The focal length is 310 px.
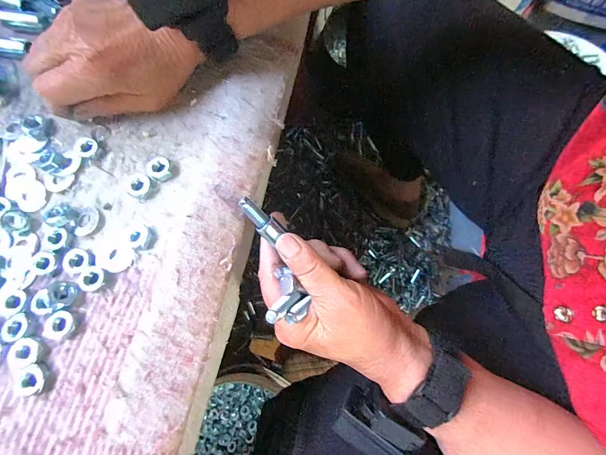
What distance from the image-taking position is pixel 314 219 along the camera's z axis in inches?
24.49

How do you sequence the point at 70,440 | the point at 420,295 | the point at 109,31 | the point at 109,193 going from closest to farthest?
the point at 70,440, the point at 109,31, the point at 109,193, the point at 420,295

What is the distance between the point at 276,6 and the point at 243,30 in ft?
0.094

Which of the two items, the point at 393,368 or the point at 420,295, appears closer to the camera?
the point at 393,368

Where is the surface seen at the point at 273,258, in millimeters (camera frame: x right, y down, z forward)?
(-20, 20, 209)

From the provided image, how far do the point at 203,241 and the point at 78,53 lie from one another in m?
0.139

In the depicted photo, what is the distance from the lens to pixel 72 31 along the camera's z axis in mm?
196

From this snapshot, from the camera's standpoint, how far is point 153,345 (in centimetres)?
19.0

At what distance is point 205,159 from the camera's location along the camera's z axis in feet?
0.755

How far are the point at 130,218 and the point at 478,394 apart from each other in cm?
26.0

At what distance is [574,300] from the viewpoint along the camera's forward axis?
22.4cm

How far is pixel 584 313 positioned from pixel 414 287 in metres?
0.436

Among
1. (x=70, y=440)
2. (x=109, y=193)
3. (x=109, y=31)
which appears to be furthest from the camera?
(x=109, y=193)

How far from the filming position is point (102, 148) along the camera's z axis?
23.6 cm

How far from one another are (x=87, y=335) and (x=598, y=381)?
329 mm

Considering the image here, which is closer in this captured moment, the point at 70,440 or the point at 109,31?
the point at 70,440

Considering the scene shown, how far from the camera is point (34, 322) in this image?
7.68 inches

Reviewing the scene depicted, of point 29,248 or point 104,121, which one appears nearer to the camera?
point 29,248

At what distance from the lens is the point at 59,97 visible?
0.672 feet

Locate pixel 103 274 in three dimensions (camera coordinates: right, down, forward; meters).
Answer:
(-0.131, 0.031, 0.206)

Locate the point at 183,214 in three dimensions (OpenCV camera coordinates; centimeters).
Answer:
(-8.2, -0.9, 21.5)

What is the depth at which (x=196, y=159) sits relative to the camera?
0.232 metres

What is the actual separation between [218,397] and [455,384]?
469 millimetres
